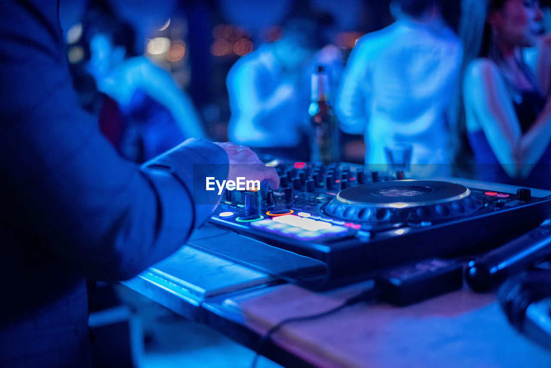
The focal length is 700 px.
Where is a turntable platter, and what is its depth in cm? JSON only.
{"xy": [403, 202], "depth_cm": 88.9}
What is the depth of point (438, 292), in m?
0.799
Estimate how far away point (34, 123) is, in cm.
71.9
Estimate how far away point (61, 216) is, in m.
0.728
